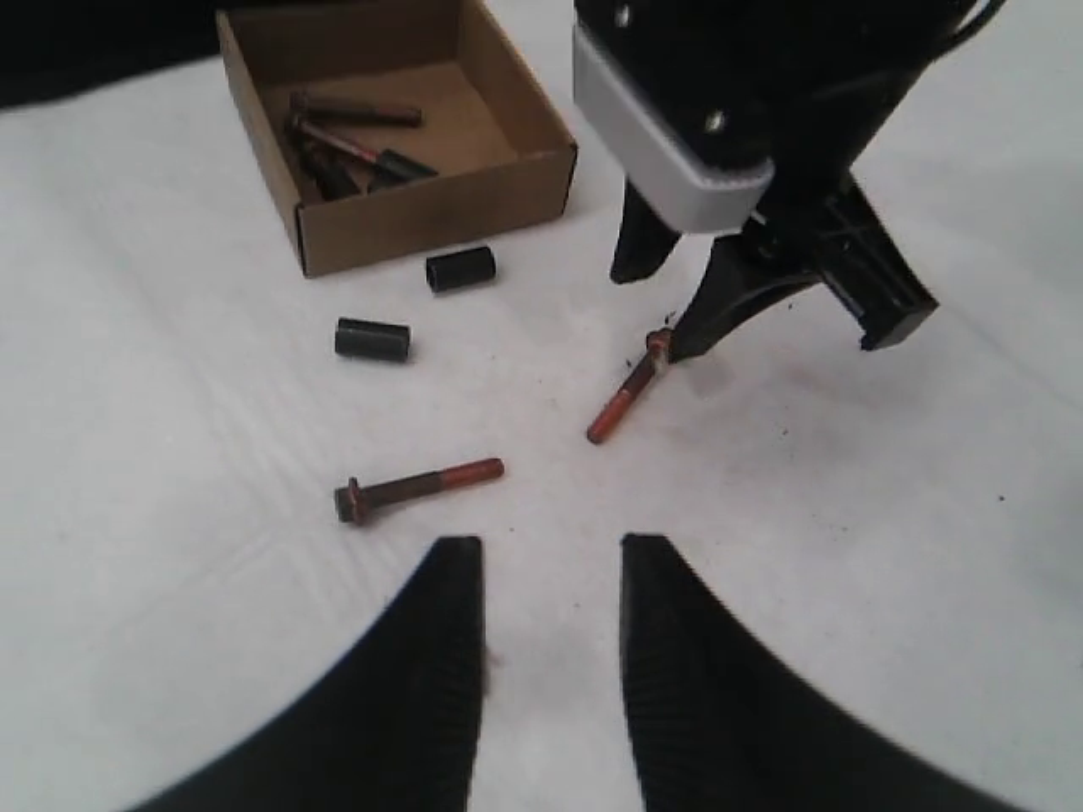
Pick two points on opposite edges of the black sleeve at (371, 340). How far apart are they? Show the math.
True span ≈ 3.5 cm
Edges: (336, 336), (410, 346)
Span in pixels = √((410 - 336)² + (346 - 336)²) = 75 px
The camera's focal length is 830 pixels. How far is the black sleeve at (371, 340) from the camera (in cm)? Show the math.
Distance = focal length · true span / span in pixels = 830 · 3.5 / 75 = 38.7 cm
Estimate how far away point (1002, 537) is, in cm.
39.5
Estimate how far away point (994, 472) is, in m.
0.415
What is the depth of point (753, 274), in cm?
26.7
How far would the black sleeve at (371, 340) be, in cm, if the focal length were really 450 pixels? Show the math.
Distance = focal length · true span / span in pixels = 450 · 3.5 / 75 = 21.0 cm
